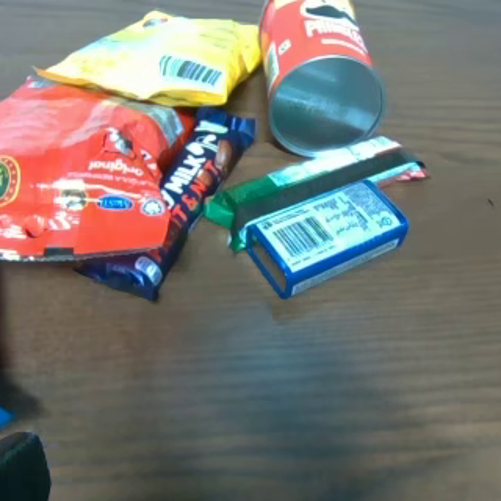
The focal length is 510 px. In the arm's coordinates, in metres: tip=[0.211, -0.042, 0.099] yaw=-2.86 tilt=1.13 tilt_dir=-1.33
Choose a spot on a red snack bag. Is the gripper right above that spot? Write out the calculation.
Red snack bag: pixel (38, 190)
Going straight down, the gripper lands: below the picture
Offset right in the picture ~ -0.096 m
Offset up in the picture ~ 0.130 m
Picture right, in the arm's axes = (cos(yaw), sin(yaw)) = (cos(-2.86), sin(-2.86)) = (-0.961, -0.278)
Picture up, in the arm's axes = (-sin(yaw), cos(yaw)) = (0.278, -0.961)
Move = offset right * picture right + offset up * picture up = -0.096 * (-0.961, -0.278) + 0.130 * (0.278, -0.961) = (0.128, -0.098) m
Goal = tip + move = (0.211, -0.042) + (0.128, -0.098) = (0.339, -0.140) m
Distance to move = sqrt(0.128**2 + (-0.098)**2) = 0.161 m
Lined up (within 0.02 m)? 0.161 >= 0.02, so no
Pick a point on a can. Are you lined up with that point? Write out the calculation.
Can: pixel (323, 79)
Going straight down, the gripper lands: below the picture
Offset right in the picture ~ 0.030 m
Offset up in the picture ~ 0.228 m
Picture right, in the arm's axes = (cos(yaw), sin(yaw)) = (cos(-2.86), sin(-2.86)) = (-0.961, -0.278)
Picture up, in the arm's axes = (-sin(yaw), cos(yaw)) = (0.278, -0.961)
Move = offset right * picture right + offset up * picture up = 0.030 * (-0.961, -0.278) + 0.228 * (0.278, -0.961) = (0.035, -0.227) m
Goal = tip + move = (0.211, -0.042) + (0.035, -0.227) = (0.246, -0.269) m
Distance to move = sqrt(0.035**2 + (-0.227)**2) = 0.230 m
Lined up (within 0.02 m)? 0.230 >= 0.02, so no
